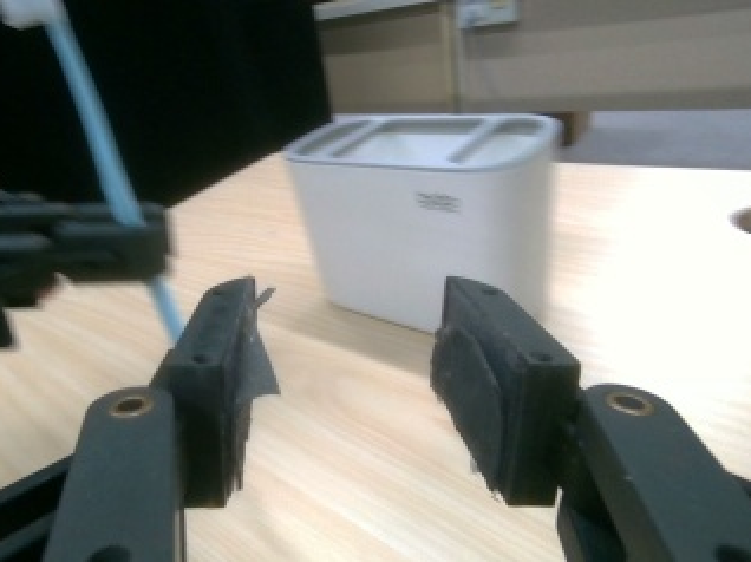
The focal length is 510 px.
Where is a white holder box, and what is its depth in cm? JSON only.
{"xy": [423, 187], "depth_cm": 25.2}
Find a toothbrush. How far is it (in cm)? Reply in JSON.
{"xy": [121, 199], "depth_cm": 19.9}
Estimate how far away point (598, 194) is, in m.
0.41
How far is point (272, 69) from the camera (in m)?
1.24
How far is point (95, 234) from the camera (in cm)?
19.4
